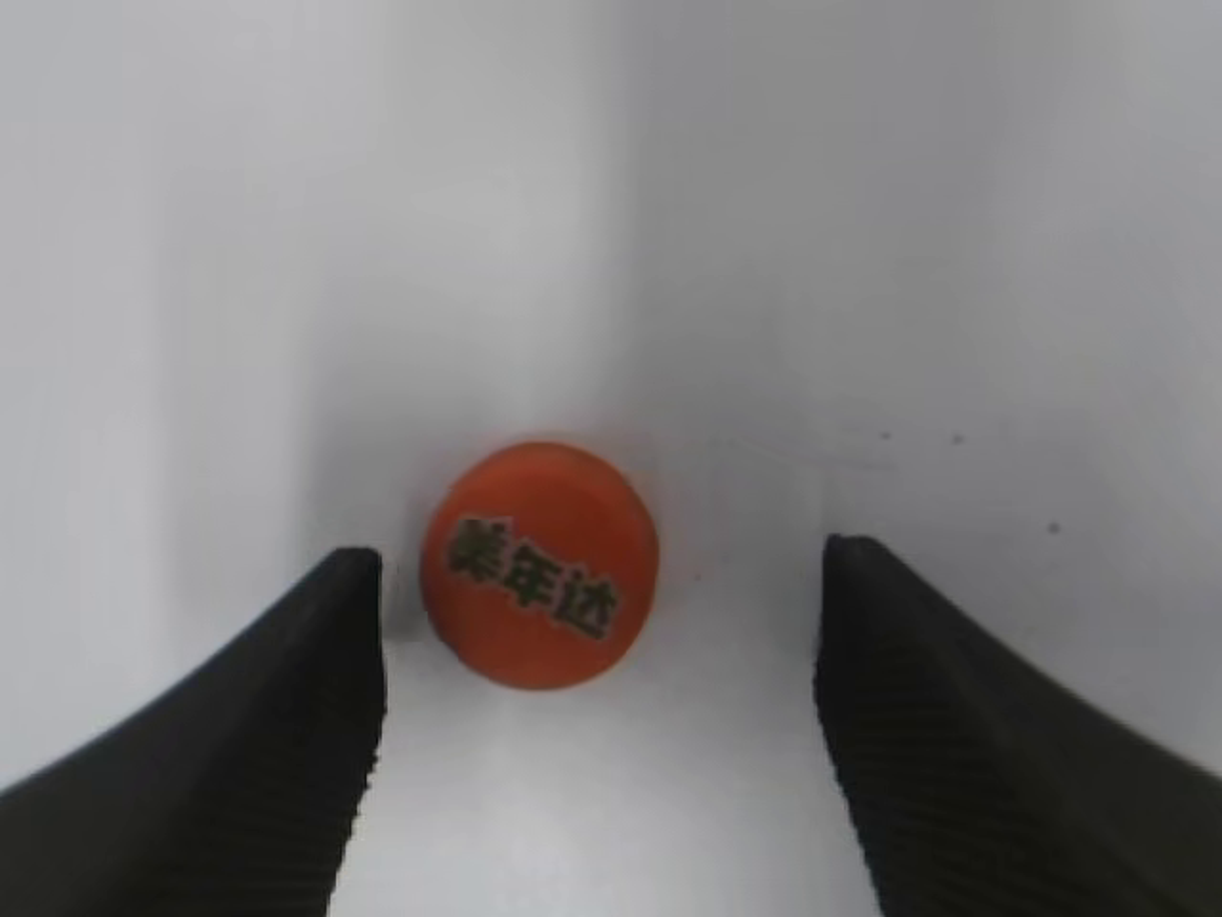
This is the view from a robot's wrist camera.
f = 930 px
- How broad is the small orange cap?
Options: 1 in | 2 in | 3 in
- 1 in
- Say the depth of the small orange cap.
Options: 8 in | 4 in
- 4 in
